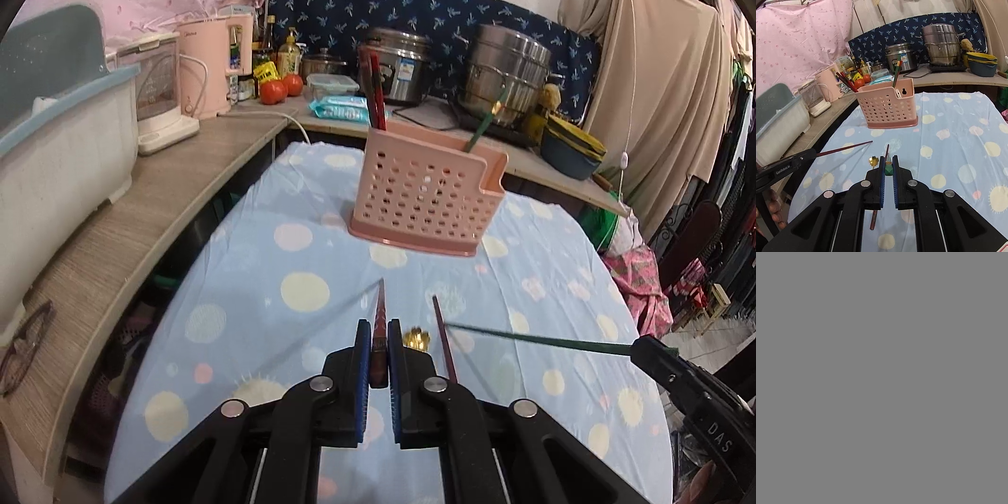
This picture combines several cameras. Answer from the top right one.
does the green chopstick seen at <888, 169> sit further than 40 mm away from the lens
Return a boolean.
True
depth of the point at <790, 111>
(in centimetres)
42.8 cm
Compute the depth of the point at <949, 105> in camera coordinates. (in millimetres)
420 mm
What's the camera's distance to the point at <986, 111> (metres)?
0.326 m
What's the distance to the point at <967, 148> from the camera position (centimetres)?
24.7 cm
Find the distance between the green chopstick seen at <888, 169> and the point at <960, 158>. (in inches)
8.9 in
